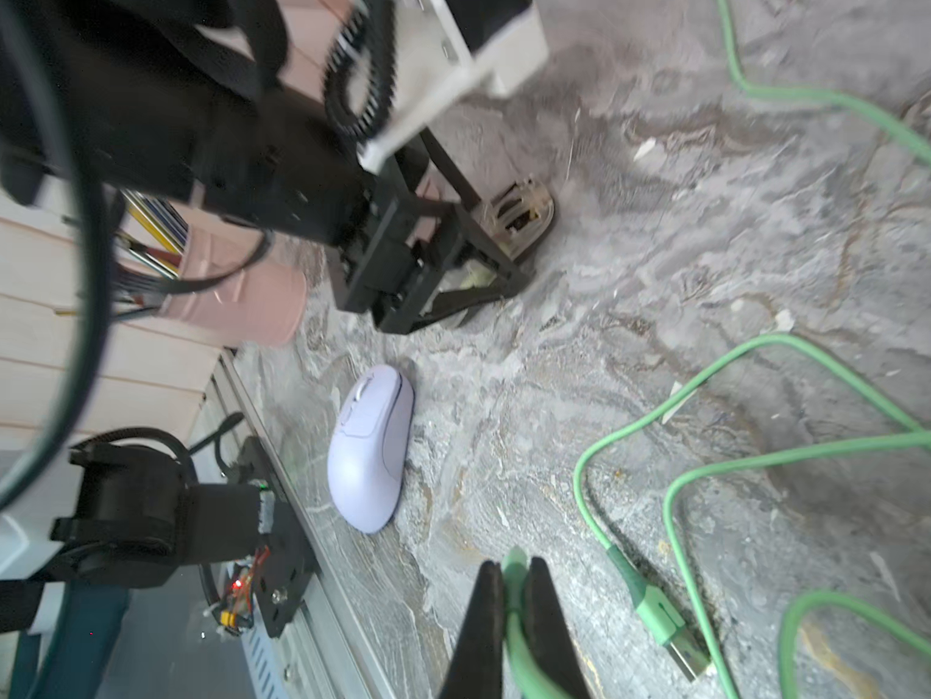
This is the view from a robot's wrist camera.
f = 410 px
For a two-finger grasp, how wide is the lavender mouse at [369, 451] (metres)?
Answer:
About 0.053 metres, judging by the image.
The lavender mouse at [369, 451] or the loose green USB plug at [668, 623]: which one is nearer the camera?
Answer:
That's the loose green USB plug.
